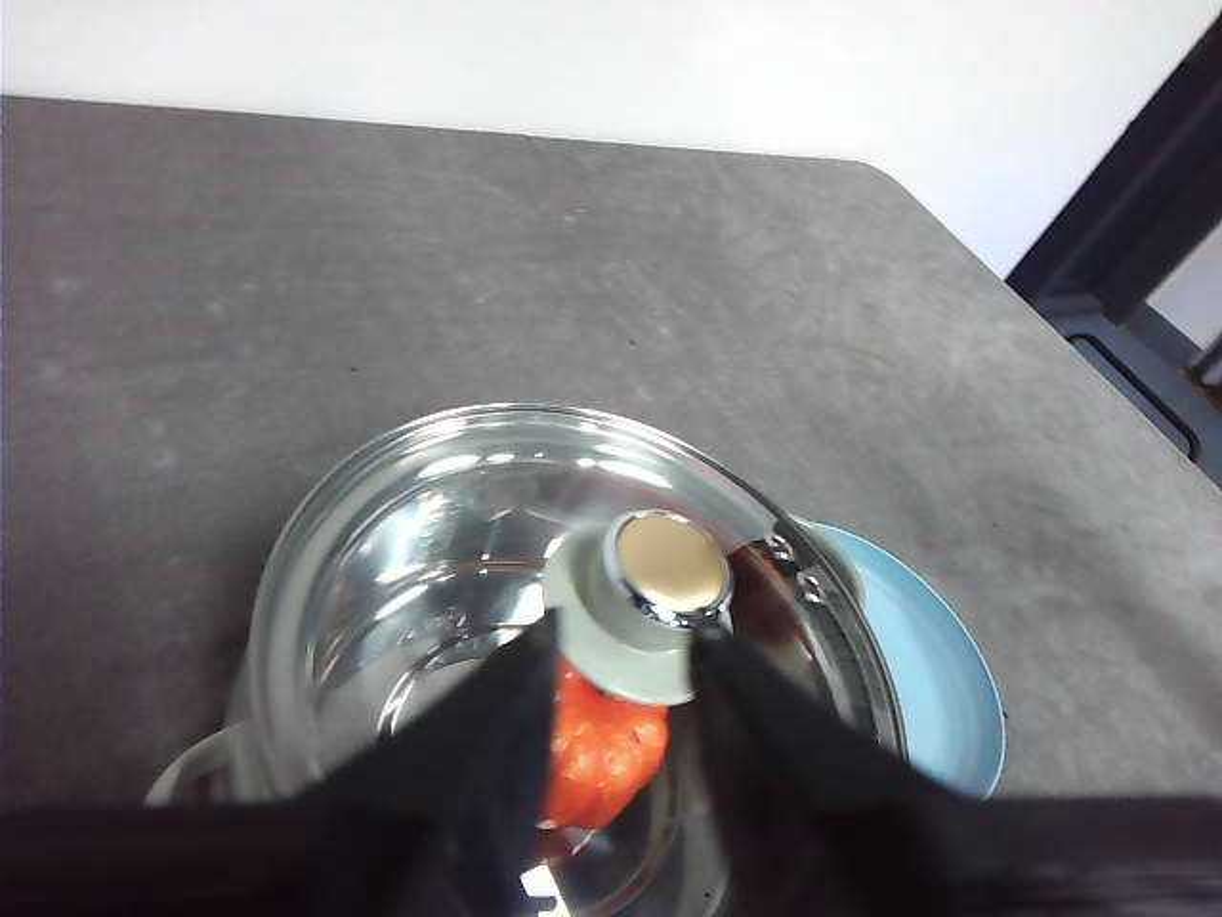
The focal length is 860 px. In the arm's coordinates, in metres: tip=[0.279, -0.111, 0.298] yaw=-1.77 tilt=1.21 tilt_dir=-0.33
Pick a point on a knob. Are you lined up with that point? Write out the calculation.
Knob: pixel (650, 585)
Going straight down, the gripper lands: below the picture
Error right in the picture: about 0.039 m
Error up in the picture: about 0.089 m
Picture right, in the arm's axes = (cos(yaw), sin(yaw)) = (cos(-1.77), sin(-1.77)) = (-0.198, -0.980)
Picture up, in the arm's axes = (-sin(yaw), cos(yaw)) = (0.980, -0.198)
Move = error right * picture right + error up * picture up = 0.039 * (-0.198, -0.980) + 0.089 * (0.980, -0.198) = (0.079, -0.056) m
New position = tip + move = (0.279, -0.111) + (0.079, -0.056) = (0.358, -0.167) m
Length of the move = sqrt(0.079^2 + (-0.056)^2) = 0.097 m
Lined up (within 0.02 m)? 0.097 >= 0.02, so no
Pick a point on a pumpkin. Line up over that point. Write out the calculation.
Pumpkin: pixel (606, 742)
Going straight down, the gripper lands: below the picture
Error right in the picture: about 0.050 m
Error up in the picture: about 0.079 m
Picture right, in the arm's axes = (cos(yaw), sin(yaw)) = (cos(-1.77), sin(-1.77)) = (-0.198, -0.980)
Picture up, in the arm's axes = (-sin(yaw), cos(yaw)) = (0.980, -0.198)
Move = error right * picture right + error up * picture up = 0.050 * (-0.198, -0.980) + 0.079 * (0.980, -0.198) = (0.068, -0.065) m
New position = tip + move = (0.279, -0.111) + (0.068, -0.065) = (0.347, -0.176) m
Length of the move = sqrt(0.068^2 + (-0.065)^2) = 0.094 m
Lined up to begin with (within 0.02 m)? 0.094 >= 0.02, so no
